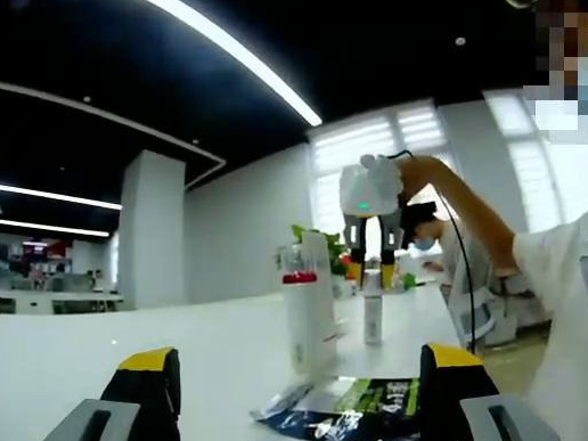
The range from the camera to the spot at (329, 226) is 2.75 m.
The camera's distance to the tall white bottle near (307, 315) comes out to 0.27 m.
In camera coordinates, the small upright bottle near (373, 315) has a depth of 0.34 m.
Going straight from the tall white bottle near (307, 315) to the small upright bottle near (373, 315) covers 0.13 m.
